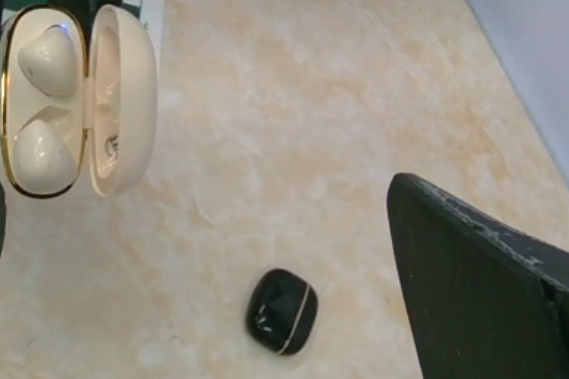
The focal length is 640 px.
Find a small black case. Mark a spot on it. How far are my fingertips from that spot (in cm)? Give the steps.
Where the fingertips would meet: pixel (197, 190), depth ≈ 14.9 cm
Small black case: pixel (280, 311), depth ≈ 41.5 cm
Ahead = object depth - fingertip depth = 41.5 - 14.9 = 26.6 cm
Right of the fingertips ≈ 4.7 cm
Down from the fingertips ≈ 11.6 cm
Total distance = sqrt(ahead^2 + right^2 + down^2) = sqrt(26.6^2 + 4.7^2 + 11.6^2) = 29.4 cm
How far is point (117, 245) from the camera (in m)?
0.419
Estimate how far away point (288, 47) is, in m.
0.571
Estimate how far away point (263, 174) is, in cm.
49.2
